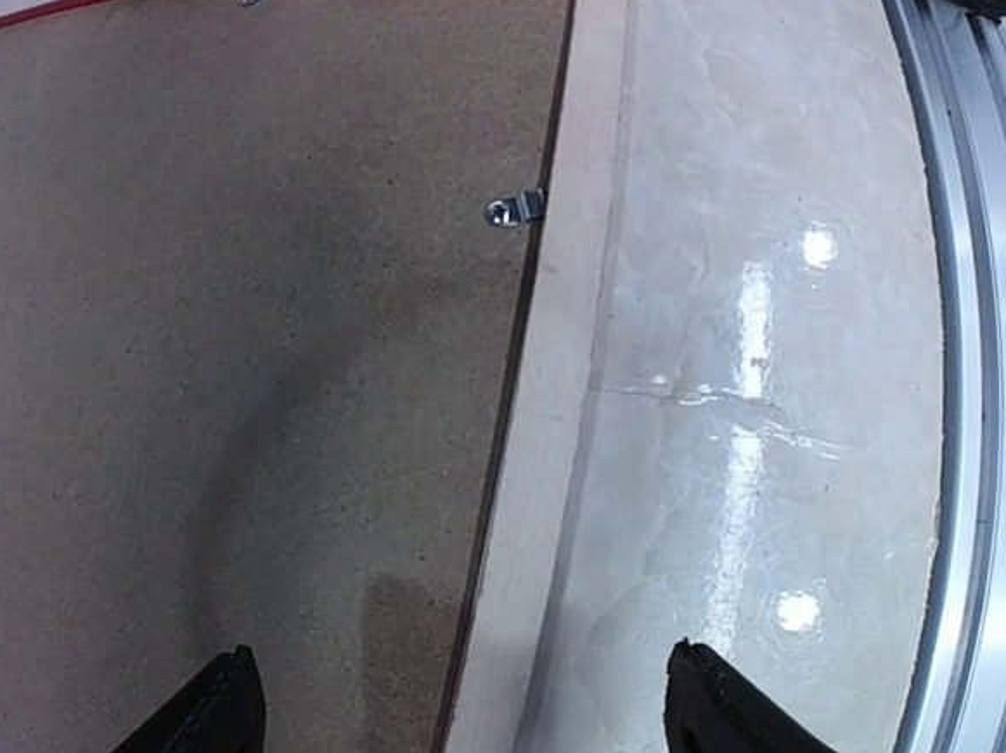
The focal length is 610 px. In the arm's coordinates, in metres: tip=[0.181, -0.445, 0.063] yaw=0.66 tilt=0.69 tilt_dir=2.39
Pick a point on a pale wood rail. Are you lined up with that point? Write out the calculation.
Pale wood rail: pixel (565, 400)
Where the gripper would land if lowered straight down: (484, 636)
Gap right in the picture ≈ 0.022 m
Gap up in the picture ≈ 0.055 m
Picture right, in the arm's axes = (cos(yaw), sin(yaw)) = (cos(0.66), sin(0.66)) = (0.790, 0.613)
Picture up, in the arm's axes = (-sin(yaw), cos(yaw)) = (-0.613, 0.790)
Move = gap right × picture right + gap up × picture up = 0.022 × (0.790, 0.613) + 0.055 × (-0.613, 0.790) = (-0.016, 0.057) m
Goal = tip + move = (0.181, -0.445) + (-0.016, 0.057) = (0.165, -0.388) m
Length of the move = √((-0.016)² + 0.057²) = 0.059 m
Lined up (within 0.02 m)? 0.059 ≥ 0.02, so no
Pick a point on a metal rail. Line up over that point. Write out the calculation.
Metal rail: pixel (958, 312)
Where the gripper would land if lowered straight down: (484, 636)
Gap right in the picture ≈ 0.153 m
Gap up in the picture ≈ 0.078 m
Picture right, in the arm's axes = (cos(yaw), sin(yaw)) = (cos(0.66), sin(0.66)) = (0.790, 0.613)
Picture up, in the arm's axes = (-sin(yaw), cos(yaw)) = (-0.613, 0.790)
Move = gap right × picture right + gap up × picture up = 0.153 × (0.790, 0.613) + 0.078 × (-0.613, 0.790) = (0.073, 0.155) m
Goal = tip + move = (0.181, -0.445) + (0.073, 0.155) = (0.254, -0.290) m
Length of the move = √(0.073² + 0.155²) = 0.171 m
Lined up before moving (within 0.02 m)? 0.171 ≥ 0.02, so no
